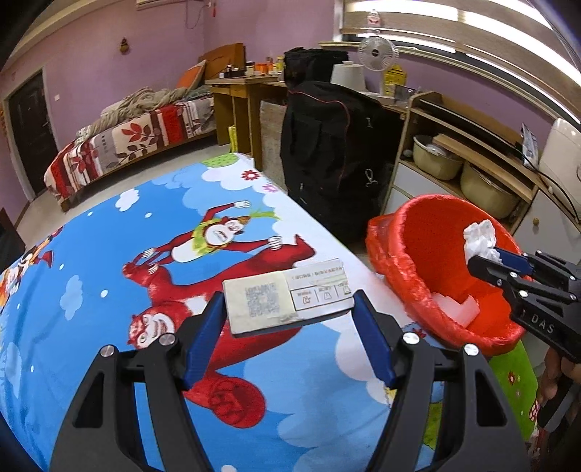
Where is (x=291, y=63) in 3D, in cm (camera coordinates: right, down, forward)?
(1.0, -83.9, 83.0)

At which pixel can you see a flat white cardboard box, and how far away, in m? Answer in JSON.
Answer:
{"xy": [287, 294], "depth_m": 0.112}

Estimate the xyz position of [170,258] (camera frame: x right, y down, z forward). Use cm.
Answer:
(-15.6, 2.6, 26.3)

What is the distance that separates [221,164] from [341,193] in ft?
1.67

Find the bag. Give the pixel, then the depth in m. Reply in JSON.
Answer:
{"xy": [480, 238], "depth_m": 0.145}

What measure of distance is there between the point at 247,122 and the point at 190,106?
0.72 metres

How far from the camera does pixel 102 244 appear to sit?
0.914 feet

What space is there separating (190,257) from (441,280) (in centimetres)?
47.4

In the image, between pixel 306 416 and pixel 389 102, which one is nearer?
pixel 306 416

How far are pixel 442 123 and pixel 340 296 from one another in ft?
2.37

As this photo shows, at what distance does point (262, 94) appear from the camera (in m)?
1.24

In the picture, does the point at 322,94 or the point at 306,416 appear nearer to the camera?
the point at 306,416

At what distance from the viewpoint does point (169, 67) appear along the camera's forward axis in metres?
2.19

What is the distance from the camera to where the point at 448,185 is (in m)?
0.60

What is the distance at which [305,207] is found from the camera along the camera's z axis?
1054mm

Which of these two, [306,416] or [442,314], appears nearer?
[306,416]

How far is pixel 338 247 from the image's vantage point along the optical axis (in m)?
0.28

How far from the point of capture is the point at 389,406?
0.14m

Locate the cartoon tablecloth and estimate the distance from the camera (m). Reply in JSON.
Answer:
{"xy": [109, 254], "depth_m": 0.265}

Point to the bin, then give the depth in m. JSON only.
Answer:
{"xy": [417, 232], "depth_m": 0.326}

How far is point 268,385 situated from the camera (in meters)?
0.16
